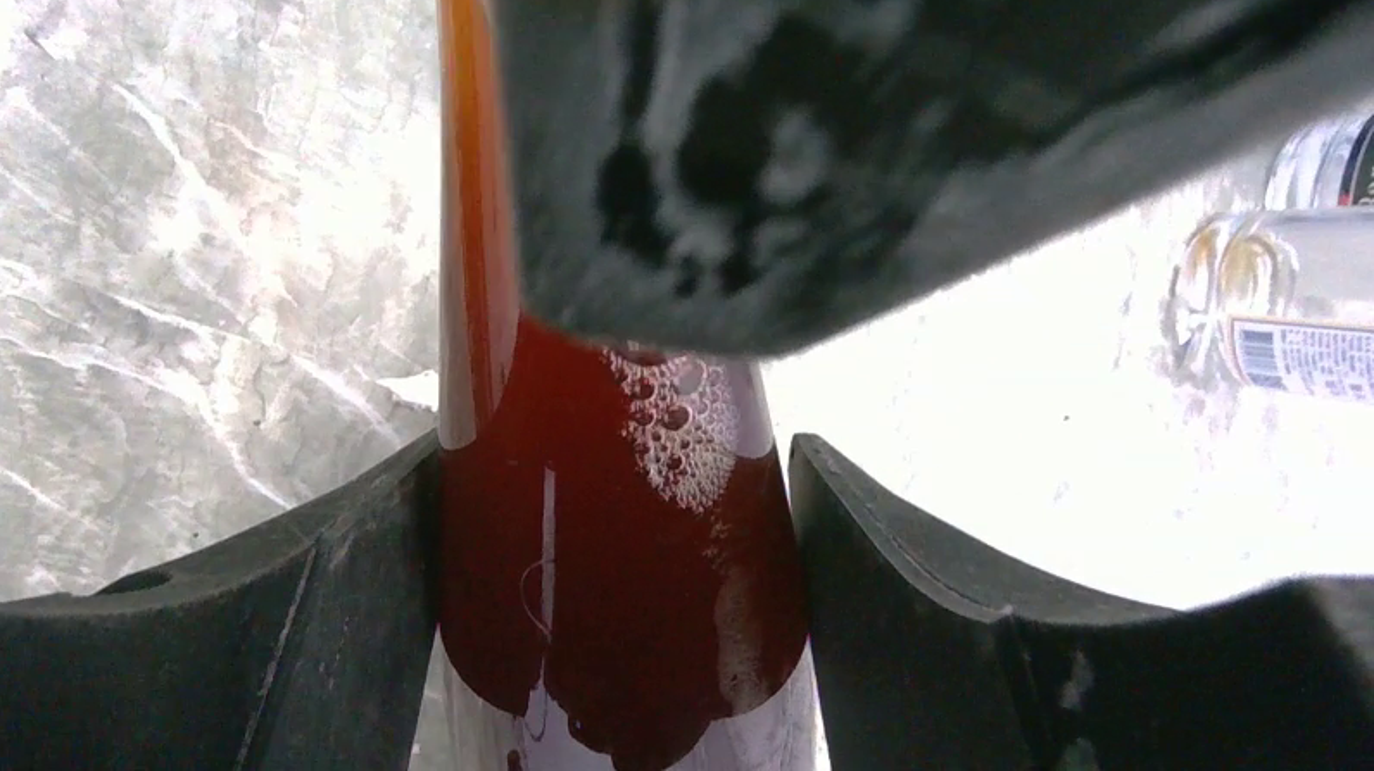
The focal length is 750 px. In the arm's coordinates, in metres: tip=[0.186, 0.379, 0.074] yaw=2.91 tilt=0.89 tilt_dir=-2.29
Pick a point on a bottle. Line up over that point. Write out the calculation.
Bottle: at (1269, 306)
Where the gripper would land: (626, 447)
Gap right in the image: about 0.342 m
Gap up in the image: about 0.018 m
Image right, in the arm's axes = (cos(yaw), sin(yaw)) = (cos(2.91), sin(2.91)) = (-0.973, 0.230)
Image up, in the arm's axes = (-sin(yaw), cos(yaw)) = (-0.230, -0.973)
Move = gap right * image right + gap up * image up = 0.342 * (-0.973, 0.230) + 0.018 * (-0.230, -0.973) = (-0.337, 0.061) m
Target = tip + move = (0.186, 0.379) + (-0.337, 0.061) = (-0.151, 0.440) m
Length of the move = sqrt((-0.337)^2 + 0.061^2) = 0.342 m
Already lined up (within 0.02 m)? 0.342 >= 0.02, so no
